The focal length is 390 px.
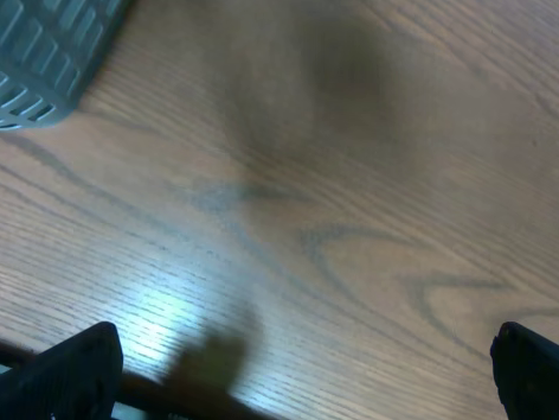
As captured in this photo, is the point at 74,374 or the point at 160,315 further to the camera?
the point at 160,315

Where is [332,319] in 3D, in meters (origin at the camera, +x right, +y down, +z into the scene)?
(0.048, 0.098, 0.342)

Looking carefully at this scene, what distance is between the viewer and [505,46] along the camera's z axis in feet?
1.22

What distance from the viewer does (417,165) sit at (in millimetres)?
356

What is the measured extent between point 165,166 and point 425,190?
0.24 meters

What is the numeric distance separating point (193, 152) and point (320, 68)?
138 millimetres

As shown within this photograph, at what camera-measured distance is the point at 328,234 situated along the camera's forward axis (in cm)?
34.4

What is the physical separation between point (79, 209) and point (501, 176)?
386 mm

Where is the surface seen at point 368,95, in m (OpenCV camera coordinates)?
(0.084, -0.107, 0.354)

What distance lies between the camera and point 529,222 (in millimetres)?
366

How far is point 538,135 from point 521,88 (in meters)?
0.05

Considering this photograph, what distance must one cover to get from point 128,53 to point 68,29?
0.10 meters

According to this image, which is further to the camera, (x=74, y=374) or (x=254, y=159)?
(x=254, y=159)

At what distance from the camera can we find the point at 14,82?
0.22m

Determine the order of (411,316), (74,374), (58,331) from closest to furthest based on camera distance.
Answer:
(74,374) → (58,331) → (411,316)

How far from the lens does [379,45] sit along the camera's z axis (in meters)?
0.36

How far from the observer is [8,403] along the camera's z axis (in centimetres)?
6.4

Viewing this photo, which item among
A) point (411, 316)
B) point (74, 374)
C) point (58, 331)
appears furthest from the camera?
point (411, 316)

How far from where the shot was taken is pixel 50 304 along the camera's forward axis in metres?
0.32

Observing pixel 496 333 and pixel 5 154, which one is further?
pixel 496 333

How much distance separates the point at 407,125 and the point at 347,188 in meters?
0.09

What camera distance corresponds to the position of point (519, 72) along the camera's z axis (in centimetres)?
37.2

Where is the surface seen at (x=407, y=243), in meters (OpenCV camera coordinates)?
(0.120, 0.031, 0.352)
